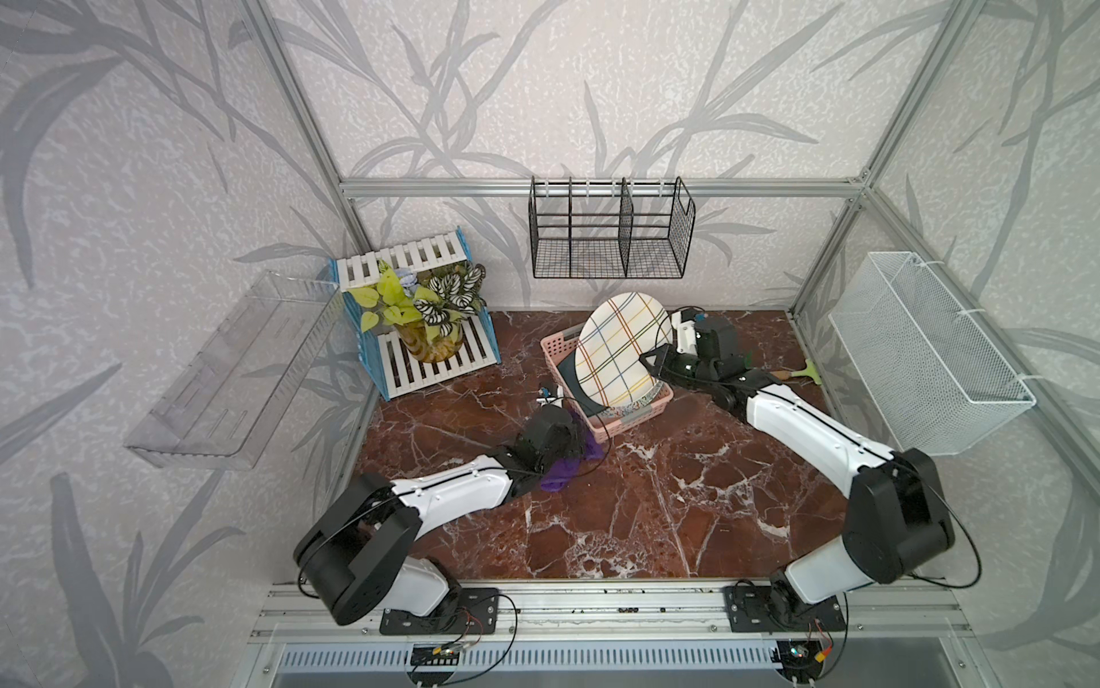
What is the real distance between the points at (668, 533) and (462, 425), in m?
0.514
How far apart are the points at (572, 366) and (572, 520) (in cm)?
33.0
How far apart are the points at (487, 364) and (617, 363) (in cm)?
37.8
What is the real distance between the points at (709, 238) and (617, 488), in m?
0.669
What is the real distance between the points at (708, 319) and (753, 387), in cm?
14.4
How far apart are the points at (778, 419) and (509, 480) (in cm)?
38.3
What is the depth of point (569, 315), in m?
1.219
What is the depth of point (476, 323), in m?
1.168
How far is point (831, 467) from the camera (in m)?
0.502
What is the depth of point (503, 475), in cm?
60.8
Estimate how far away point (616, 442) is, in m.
0.964
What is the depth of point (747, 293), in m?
1.243
